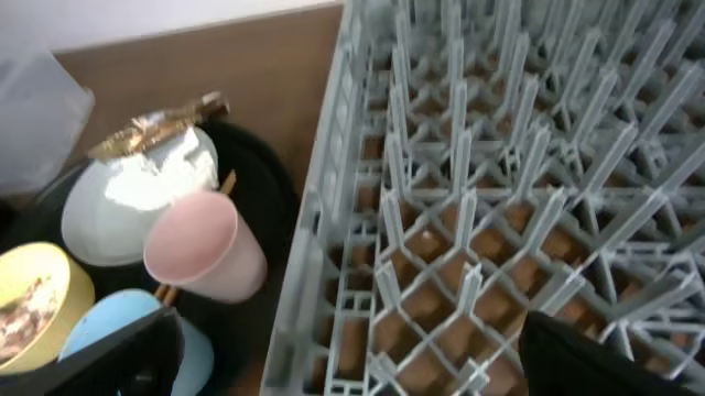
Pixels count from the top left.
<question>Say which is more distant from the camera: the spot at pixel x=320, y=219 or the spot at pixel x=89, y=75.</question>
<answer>The spot at pixel x=89, y=75</answer>
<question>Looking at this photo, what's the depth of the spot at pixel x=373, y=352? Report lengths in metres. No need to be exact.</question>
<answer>Approximately 0.28m</answer>
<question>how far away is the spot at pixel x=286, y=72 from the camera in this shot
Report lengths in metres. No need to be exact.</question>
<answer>Approximately 0.52m</answer>
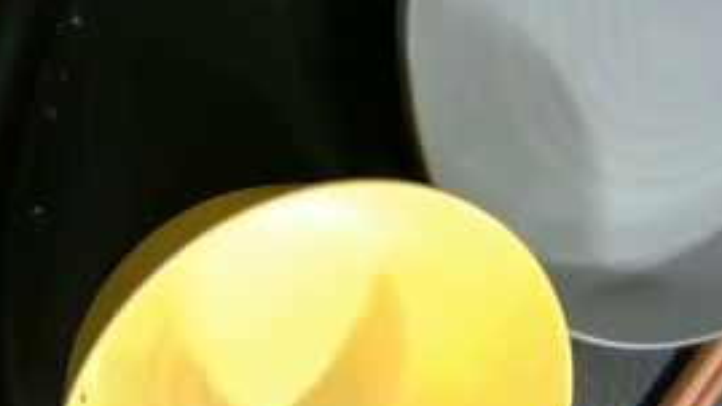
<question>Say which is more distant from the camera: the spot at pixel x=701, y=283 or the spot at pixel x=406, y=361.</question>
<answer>The spot at pixel x=701, y=283</answer>
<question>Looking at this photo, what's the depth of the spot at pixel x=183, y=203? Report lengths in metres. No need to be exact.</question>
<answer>Approximately 0.21m</answer>
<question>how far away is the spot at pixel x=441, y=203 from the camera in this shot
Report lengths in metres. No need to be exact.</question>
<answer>Approximately 0.19m</answer>
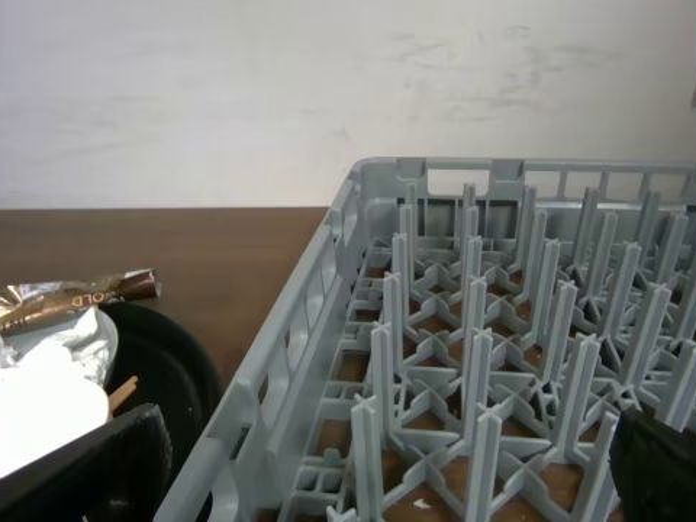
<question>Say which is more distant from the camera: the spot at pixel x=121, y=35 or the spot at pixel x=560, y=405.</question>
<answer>The spot at pixel x=121, y=35</answer>
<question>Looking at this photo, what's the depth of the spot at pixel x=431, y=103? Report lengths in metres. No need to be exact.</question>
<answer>Approximately 0.56m</answer>
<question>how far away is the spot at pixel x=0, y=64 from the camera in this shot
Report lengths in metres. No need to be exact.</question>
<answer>Approximately 0.61m</answer>
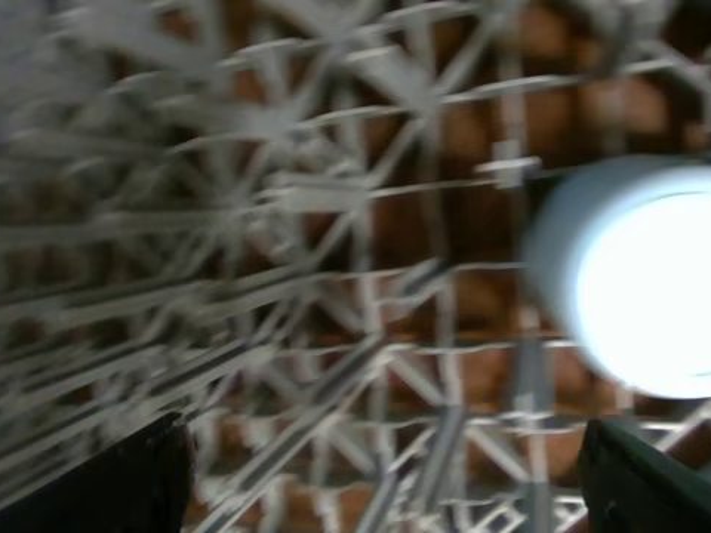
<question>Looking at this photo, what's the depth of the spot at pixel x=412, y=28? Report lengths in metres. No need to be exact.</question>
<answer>Approximately 0.21m</answer>
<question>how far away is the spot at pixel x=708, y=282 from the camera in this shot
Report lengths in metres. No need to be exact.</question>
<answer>Approximately 0.11m</answer>
